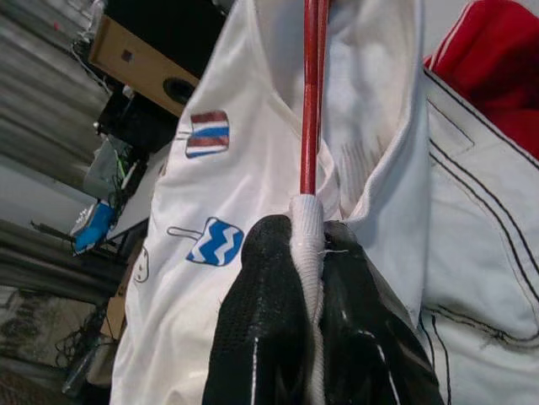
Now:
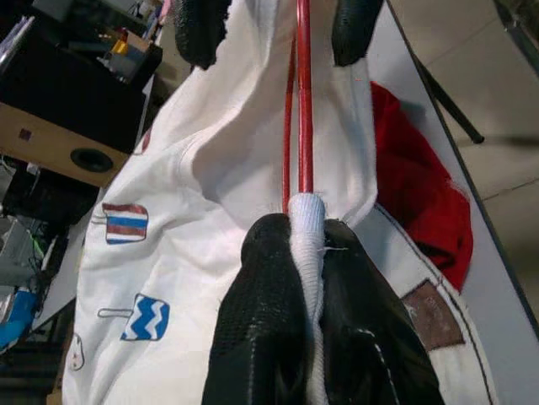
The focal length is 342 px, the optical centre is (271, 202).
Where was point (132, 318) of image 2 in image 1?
[201, 241]
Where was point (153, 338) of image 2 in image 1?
[220, 264]
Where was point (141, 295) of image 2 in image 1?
[214, 218]
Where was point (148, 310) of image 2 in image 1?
[219, 235]
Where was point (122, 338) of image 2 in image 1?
[188, 259]
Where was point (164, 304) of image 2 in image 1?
[238, 231]
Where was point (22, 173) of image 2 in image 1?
[118, 96]
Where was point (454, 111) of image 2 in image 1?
out of view
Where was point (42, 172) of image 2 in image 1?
[135, 96]
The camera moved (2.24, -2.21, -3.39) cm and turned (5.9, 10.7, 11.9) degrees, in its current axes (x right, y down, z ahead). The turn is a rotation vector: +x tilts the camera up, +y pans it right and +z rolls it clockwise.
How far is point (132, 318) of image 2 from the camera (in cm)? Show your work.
In image 1: (201, 241)
Lens distortion: small
Without the rotation = (201, 241) rotated by (-5.9, -10.7, -11.9) degrees = (144, 302)
Parallax in y = 302 − 318 = -16 px
Pixels from centre = 302 − 202 = 100 px
Depth = (focal length × move down − pixels from centre × move ahead) / parallax = (342 × (-2.21) − 100 × (-3.39)) / (-16) = (-755.82 − (-339)) / (-16) = -416.82 / (-16) = 26.1 cm
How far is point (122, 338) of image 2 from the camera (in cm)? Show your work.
In image 1: (188, 259)
Lens distortion: small
Without the rotation = (188, 259) rotated by (-5.9, -10.7, -11.9) degrees = (133, 325)
Parallax in y = 325 − 338 = -13 px
Pixels from centre = 325 − 202 = 123 px
Depth = (focal length × move down − pixels from centre × move ahead) / parallax = (342 × (-2.21) − 123 × (-3.39)) / (-13) = (-755.82 − (-416.97)) / (-13) = -338.85 / (-13) = 26.1 cm
